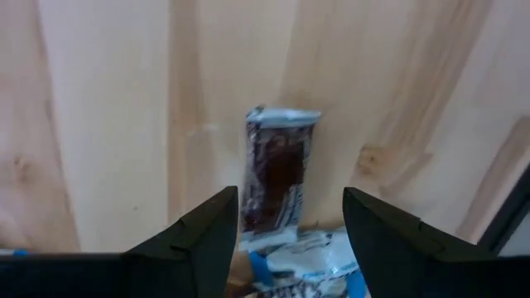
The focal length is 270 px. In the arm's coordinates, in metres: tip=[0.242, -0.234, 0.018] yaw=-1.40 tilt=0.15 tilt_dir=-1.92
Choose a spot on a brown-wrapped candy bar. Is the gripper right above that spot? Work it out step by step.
Brown-wrapped candy bar: at (278, 127)
Where the gripper would land: (285, 181)
Error right in the picture ≈ -0.004 m
Error up in the picture ≈ 0.026 m
Picture right, in the arm's axes = (cos(yaw), sin(yaw)) = (cos(-1.40), sin(-1.40)) = (0.170, -0.985)
Picture up, in the arm's axes = (-sin(yaw), cos(yaw)) = (0.985, 0.170)
Move = error right · picture right + error up · picture up = -0.004 · (0.170, -0.985) + 0.026 · (0.985, 0.170) = (0.025, 0.008) m
Goal = tip + move = (0.242, -0.234) + (0.025, 0.008) = (0.267, -0.226) m
Length of the move = √(0.025² + 0.008²) = 0.026 m
Lined up (within 0.02 m)? 0.026 ≥ 0.02, so no
